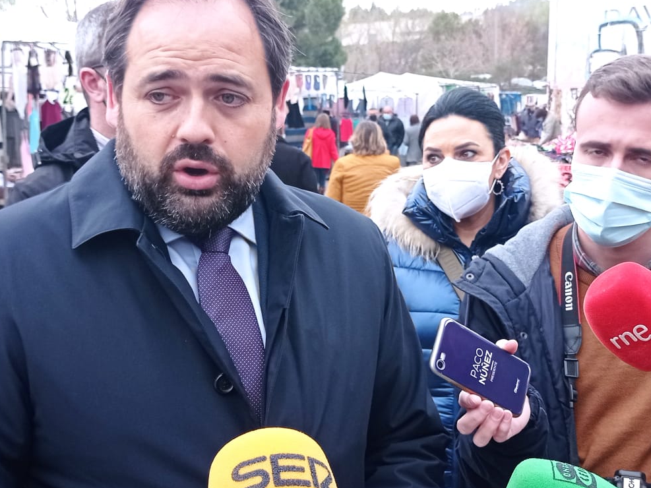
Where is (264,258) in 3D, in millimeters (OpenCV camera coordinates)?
(-126, 31, 1705)

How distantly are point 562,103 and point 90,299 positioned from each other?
72.6ft

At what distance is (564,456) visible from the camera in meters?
1.95

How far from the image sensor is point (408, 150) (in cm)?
1650

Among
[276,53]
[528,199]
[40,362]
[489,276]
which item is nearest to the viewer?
[40,362]

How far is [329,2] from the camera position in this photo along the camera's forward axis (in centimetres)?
3724

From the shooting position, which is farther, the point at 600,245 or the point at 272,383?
the point at 600,245

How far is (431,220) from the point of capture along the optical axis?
2.62 m

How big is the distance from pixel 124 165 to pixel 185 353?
15.9 inches

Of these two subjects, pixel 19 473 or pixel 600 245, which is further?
pixel 600 245

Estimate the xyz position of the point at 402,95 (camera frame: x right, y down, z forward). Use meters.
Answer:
(2.06, -3.99, 22.61)

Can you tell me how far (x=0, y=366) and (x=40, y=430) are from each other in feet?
0.44

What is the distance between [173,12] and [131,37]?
0.10m

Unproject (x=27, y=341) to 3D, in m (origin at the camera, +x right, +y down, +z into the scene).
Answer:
(-0.52, 0.17, 1.44)

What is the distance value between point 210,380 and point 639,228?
1196 mm

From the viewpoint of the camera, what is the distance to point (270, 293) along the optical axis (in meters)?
1.63

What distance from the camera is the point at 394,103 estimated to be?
75.6 feet

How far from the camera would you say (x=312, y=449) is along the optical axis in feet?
4.30

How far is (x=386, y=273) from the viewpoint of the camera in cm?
187

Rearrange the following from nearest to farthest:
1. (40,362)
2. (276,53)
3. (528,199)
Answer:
(40,362) → (276,53) → (528,199)

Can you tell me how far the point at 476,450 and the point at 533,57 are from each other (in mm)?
60246

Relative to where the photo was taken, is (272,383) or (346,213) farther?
(346,213)

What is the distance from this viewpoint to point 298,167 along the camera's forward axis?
4421 millimetres
